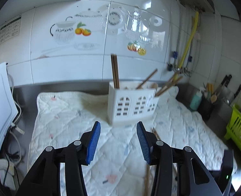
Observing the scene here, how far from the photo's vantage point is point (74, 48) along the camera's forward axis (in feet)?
1.059

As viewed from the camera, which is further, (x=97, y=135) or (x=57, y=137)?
(x=57, y=137)

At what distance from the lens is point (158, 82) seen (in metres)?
0.523

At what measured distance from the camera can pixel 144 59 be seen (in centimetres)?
44.7

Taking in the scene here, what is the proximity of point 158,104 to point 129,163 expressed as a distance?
1.245 feet

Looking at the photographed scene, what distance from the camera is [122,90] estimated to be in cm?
28.1

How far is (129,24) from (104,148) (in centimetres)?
47.5

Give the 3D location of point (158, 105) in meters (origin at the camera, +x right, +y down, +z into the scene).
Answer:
(0.210, 0.042, 0.511)

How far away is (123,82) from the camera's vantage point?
13.41 inches

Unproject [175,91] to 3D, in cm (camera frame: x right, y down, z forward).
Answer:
(36.1, -4.6, 57.6)

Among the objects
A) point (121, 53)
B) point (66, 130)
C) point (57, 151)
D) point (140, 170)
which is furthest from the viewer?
point (121, 53)

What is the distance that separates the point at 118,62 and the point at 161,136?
34.7 centimetres

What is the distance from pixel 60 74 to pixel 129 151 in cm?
38.6

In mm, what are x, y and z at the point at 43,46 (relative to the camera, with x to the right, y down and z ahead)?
(-303, -207, 264)

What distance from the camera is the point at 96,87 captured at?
1.349ft

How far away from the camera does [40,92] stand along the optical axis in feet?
1.084

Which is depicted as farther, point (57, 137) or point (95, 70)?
point (95, 70)

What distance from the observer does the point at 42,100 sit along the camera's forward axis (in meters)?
0.327

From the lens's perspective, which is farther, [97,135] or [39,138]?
[39,138]

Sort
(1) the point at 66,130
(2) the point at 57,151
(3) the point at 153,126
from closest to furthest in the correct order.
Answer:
(2) the point at 57,151 < (1) the point at 66,130 < (3) the point at 153,126

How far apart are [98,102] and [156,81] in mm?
331

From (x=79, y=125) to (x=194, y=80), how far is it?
788 mm

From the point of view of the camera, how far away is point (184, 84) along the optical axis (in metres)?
0.606
